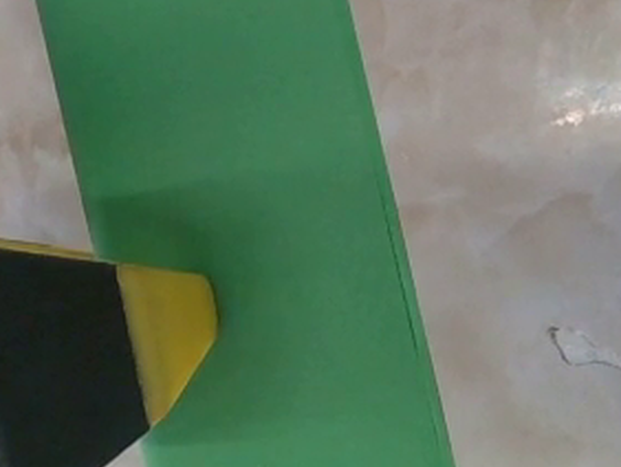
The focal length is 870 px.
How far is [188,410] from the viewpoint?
0.237 meters

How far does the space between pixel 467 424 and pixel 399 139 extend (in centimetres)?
6.4

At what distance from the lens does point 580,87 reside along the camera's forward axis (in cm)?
16.3

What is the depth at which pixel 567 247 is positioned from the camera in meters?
0.172

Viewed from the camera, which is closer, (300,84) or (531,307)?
(531,307)

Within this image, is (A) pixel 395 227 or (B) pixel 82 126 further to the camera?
(B) pixel 82 126

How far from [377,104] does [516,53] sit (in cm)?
3.6

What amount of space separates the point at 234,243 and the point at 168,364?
1.63 inches

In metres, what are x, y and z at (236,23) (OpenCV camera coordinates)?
(-0.018, -0.053, 0.212)

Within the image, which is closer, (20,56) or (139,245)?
(139,245)

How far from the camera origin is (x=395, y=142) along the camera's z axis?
193 mm

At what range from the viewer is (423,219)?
193mm

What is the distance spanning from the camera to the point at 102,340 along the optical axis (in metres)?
0.183

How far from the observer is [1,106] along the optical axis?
305 millimetres

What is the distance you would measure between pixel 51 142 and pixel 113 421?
0.437 ft

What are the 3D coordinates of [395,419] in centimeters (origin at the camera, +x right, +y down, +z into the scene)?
(1.9, 4.3, 20.7)

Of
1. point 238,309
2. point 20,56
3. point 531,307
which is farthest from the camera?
point 20,56

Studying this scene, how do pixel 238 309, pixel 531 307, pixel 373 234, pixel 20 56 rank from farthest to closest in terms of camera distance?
pixel 20 56 > pixel 238 309 > pixel 373 234 > pixel 531 307

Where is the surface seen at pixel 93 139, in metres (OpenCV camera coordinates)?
(-0.062, -0.027, 0.241)

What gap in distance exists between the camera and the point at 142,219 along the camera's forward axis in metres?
0.236

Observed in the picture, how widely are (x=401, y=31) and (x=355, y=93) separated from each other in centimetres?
1.9

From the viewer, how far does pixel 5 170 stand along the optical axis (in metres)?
0.312

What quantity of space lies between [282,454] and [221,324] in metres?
0.036
